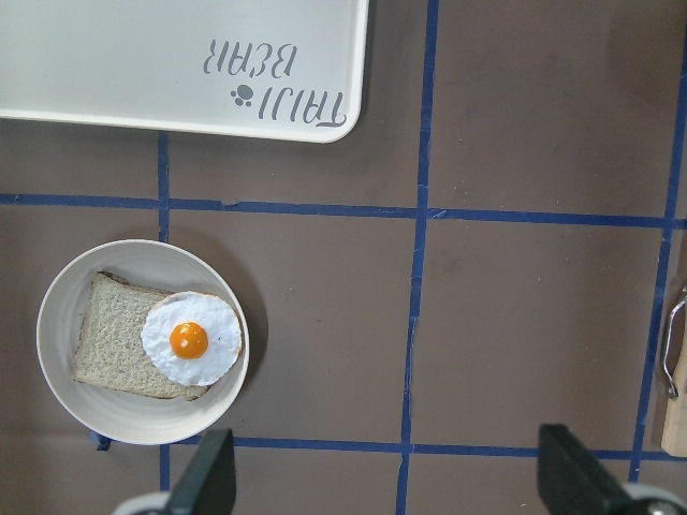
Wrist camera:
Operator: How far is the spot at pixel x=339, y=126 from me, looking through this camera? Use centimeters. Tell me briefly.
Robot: It's about 45.8 cm away.
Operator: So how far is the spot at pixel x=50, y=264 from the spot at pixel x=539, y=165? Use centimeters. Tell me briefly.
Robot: Best guess: 47.4 cm.
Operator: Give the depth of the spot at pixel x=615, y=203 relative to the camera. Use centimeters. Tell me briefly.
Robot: That's 47.1 cm.
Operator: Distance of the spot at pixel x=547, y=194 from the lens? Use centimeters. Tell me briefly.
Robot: It's 47.0 cm away.
